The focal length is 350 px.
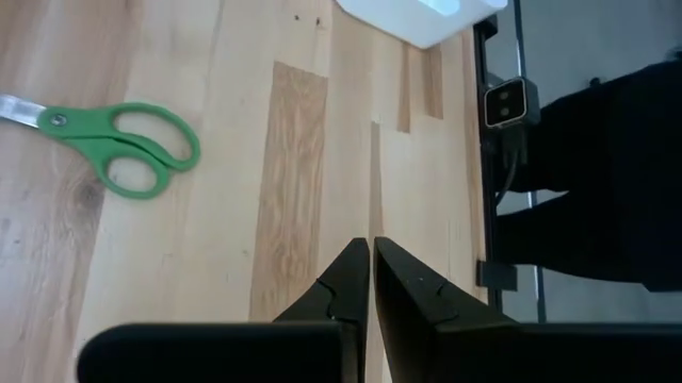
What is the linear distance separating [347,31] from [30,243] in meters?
0.266

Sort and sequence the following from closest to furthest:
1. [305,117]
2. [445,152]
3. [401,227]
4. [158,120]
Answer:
1. [158,120]
2. [305,117]
3. [401,227]
4. [445,152]

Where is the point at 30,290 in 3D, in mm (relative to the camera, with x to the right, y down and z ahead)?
(-152, 47, 166)

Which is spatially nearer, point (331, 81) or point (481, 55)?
point (331, 81)

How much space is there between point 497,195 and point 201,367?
14.76 inches

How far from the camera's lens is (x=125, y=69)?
20.5 centimetres

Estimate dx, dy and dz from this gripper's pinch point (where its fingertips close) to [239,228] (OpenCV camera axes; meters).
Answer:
(-0.077, 0.002, 0.113)

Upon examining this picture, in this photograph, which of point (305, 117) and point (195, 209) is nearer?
point (195, 209)

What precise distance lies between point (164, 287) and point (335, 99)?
183 millimetres

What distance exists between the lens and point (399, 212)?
0.964 ft

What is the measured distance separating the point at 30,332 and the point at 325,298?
0.181m

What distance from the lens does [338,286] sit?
71mm

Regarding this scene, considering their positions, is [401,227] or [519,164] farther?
[519,164]

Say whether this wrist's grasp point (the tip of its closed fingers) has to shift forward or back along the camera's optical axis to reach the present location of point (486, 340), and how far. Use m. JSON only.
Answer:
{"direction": "back", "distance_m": 0.068}

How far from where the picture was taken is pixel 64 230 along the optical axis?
0.579ft

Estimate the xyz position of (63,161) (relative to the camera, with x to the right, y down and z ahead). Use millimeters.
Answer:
(-149, -18, 181)

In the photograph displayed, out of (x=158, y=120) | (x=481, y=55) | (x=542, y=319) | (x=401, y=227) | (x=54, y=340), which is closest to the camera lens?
(x=54, y=340)

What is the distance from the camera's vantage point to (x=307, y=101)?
267mm

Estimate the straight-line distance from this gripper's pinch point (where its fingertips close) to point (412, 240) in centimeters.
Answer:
19.5

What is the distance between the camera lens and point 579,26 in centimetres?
265.8

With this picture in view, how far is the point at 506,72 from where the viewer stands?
2.024m

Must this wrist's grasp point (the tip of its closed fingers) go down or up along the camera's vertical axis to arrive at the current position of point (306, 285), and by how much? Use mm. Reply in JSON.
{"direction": "down", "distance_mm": 44}

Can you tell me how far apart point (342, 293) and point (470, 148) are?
326 millimetres

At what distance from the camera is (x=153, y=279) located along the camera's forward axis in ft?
0.634

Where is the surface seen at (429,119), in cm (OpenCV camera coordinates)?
(8.4, -7.3, 33.5)

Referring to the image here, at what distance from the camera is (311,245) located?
0.247 meters

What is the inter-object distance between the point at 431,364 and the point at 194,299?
17.9 centimetres
